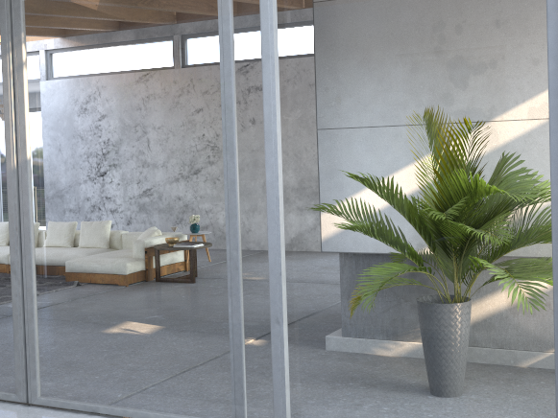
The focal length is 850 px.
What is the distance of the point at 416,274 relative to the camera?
4296mm

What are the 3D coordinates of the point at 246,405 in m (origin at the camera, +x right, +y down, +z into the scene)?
(-0.18, 1.07, 4.70)

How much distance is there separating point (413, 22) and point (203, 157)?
1.36 metres

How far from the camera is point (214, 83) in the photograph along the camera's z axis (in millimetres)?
4639

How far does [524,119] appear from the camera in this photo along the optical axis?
400cm

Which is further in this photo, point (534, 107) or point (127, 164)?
point (127, 164)

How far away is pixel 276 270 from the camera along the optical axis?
455 cm

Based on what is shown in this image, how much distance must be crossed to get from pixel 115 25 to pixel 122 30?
0.06m

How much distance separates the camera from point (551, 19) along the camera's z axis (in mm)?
3903

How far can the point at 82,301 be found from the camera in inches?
203

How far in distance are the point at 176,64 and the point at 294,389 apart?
1.91 meters

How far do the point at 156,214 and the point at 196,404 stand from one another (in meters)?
1.10

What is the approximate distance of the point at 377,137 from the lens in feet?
14.2

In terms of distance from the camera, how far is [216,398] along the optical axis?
15.7 feet

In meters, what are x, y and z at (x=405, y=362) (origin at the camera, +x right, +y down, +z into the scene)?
(0.64, 0.78, 4.36)

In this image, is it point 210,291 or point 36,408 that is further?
point 36,408

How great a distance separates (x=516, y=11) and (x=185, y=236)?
2124 millimetres

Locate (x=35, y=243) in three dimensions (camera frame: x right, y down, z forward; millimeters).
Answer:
(-1523, 218, 5304)

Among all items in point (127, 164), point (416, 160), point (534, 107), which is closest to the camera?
point (534, 107)

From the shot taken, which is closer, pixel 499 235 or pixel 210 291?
pixel 499 235

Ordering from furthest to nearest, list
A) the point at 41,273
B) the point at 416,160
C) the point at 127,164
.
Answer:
the point at 41,273
the point at 127,164
the point at 416,160

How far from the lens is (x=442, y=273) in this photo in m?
4.24

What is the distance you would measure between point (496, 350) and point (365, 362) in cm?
68
